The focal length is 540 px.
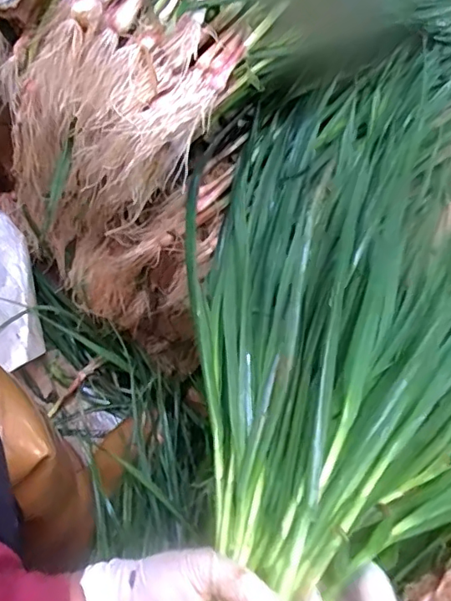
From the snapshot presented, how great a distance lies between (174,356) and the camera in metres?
0.70

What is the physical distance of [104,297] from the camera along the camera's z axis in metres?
0.66

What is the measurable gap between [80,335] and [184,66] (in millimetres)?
401

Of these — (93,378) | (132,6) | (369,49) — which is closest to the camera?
(132,6)

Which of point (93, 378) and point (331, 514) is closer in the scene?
point (331, 514)

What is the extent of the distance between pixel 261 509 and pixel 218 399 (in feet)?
0.28

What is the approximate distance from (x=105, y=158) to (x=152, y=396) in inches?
13.52

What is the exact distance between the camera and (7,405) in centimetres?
39.8

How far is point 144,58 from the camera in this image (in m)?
0.45

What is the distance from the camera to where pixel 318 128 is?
1.847 feet

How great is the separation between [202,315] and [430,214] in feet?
0.95

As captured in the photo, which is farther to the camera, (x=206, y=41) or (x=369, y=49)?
(x=369, y=49)

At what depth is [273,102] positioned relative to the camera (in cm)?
58.4

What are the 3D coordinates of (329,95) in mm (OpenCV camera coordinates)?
(108, -219, 573)

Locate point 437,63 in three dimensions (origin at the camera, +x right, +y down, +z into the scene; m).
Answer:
(0.247, -0.283, 0.652)

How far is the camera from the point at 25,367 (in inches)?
31.35

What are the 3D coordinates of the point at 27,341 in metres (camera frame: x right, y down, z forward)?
(-0.290, 0.060, 0.763)

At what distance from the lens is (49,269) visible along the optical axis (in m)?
0.79

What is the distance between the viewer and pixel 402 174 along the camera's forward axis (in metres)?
0.61

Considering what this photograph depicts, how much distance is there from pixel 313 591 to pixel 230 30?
17.55 inches

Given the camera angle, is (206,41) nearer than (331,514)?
No

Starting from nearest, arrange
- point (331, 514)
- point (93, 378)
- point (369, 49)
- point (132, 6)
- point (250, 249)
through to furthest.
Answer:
point (331, 514)
point (132, 6)
point (250, 249)
point (369, 49)
point (93, 378)

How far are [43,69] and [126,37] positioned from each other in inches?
3.74
